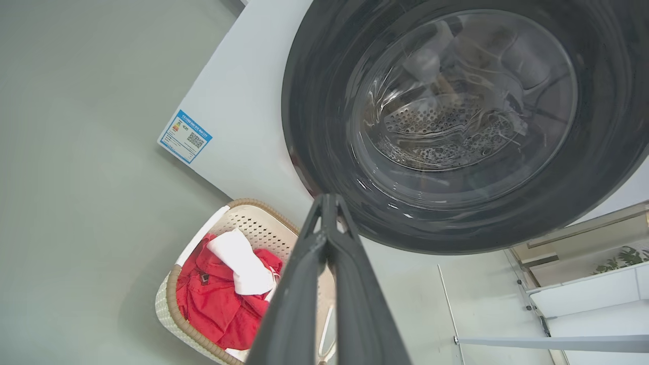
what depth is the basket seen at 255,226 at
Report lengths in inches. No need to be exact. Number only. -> 19
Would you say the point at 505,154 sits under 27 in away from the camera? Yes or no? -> Yes.
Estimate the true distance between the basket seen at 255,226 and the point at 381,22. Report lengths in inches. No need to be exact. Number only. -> 15
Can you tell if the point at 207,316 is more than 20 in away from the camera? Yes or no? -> No.
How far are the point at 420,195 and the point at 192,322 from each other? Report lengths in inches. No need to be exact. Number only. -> 17
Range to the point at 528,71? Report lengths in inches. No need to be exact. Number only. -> 12
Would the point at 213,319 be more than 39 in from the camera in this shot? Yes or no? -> No.
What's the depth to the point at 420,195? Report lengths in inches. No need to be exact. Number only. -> 18
